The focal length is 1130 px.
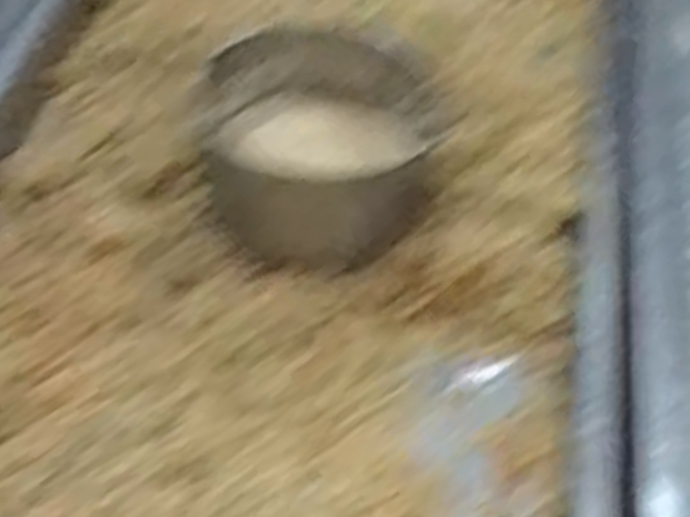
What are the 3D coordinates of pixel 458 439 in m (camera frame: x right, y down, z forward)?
(0.060, 0.095, 0.593)

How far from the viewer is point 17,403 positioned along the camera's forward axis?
23.85 inches

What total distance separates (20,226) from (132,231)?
0.07 m

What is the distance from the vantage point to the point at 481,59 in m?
0.79

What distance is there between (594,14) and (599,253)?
30.3 cm

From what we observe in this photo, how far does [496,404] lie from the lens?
1.991ft

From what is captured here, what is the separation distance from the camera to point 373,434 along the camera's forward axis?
59.4 cm

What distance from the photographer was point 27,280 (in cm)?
65.0

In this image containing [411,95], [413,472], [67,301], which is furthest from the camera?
[411,95]

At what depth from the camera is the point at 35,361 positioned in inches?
24.39

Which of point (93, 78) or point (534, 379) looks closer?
point (534, 379)

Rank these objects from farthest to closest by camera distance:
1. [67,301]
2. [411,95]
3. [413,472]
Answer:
[411,95] > [67,301] > [413,472]

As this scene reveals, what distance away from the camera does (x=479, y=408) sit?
23.86 inches

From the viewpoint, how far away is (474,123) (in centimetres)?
72.8

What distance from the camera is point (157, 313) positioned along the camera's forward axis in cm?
63.5

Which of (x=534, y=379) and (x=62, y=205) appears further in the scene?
(x=62, y=205)

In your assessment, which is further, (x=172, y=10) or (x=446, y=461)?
(x=172, y=10)

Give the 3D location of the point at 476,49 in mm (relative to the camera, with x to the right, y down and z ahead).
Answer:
(95, -152, 806)

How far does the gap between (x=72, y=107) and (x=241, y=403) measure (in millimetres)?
256

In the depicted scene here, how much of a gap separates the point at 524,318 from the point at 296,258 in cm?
13.5

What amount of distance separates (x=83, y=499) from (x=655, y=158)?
37.1 centimetres

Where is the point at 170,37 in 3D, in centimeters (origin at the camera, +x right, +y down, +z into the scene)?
(-11.5, -14.9, 77.8)
